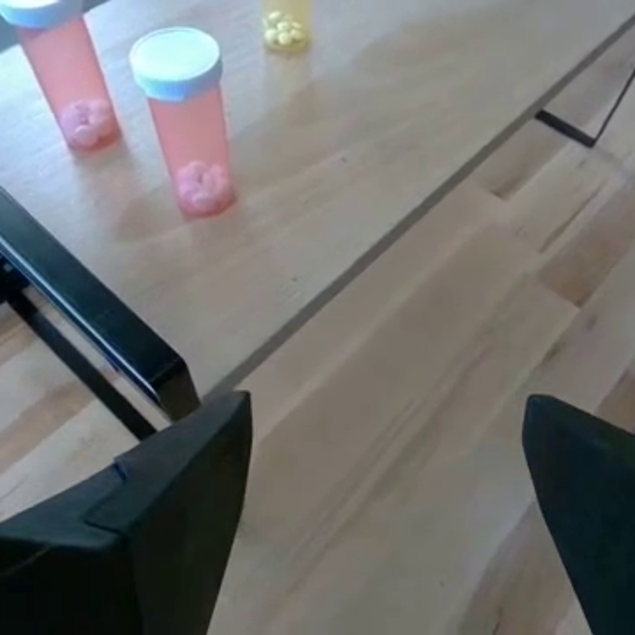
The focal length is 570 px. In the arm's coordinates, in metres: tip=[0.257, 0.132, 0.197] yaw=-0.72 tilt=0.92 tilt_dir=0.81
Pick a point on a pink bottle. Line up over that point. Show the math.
Pink bottle: pixel (87, 133)
Where the gripper would land: (344, 589)
Gap right in the picture ≈ -0.110 m
Gap up in the picture ≈ 0.139 m
Picture right, in the arm's axes = (cos(yaw), sin(yaw)) = (cos(-0.72), sin(-0.72)) = (0.752, -0.659)
Picture up, in the arm's axes = (-sin(yaw), cos(yaw)) = (0.659, 0.752)
Move = gap right × picture right + gap up × picture up = -0.110 × (0.752, -0.659) + 0.139 × (0.659, 0.752) = (0.009, 0.177) m
Target = tip + move = (0.257, 0.132) + (0.009, 0.177) = (0.266, 0.309) m
Length of the move = √(0.009² + 0.177²) = 0.177 m
Already lined up (within 0.02 m)? 0.177 ≥ 0.02, so no
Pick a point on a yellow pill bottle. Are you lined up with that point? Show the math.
Yellow pill bottle: pixel (286, 36)
Where the gripper would land: (344, 589)
Gap right in the picture ≈ -0.036 m
Gap up in the picture ≈ 0.214 m
Picture right, in the arm's axes = (cos(yaw), sin(yaw)) = (cos(-0.72), sin(-0.72)) = (0.752, -0.659)
Picture up, in the arm's axes = (-sin(yaw), cos(yaw)) = (0.659, 0.752)
Move = gap right × picture right + gap up × picture up = -0.036 × (0.752, -0.659) + 0.214 × (0.659, 0.752) = (0.114, 0.185) m
Target = tip + move = (0.257, 0.132) + (0.114, 0.185) = (0.371, 0.317) m
Length of the move = √(0.114² + 0.185²) = 0.217 m
Lined up (within 0.02 m)? 0.217 ≥ 0.02, so no
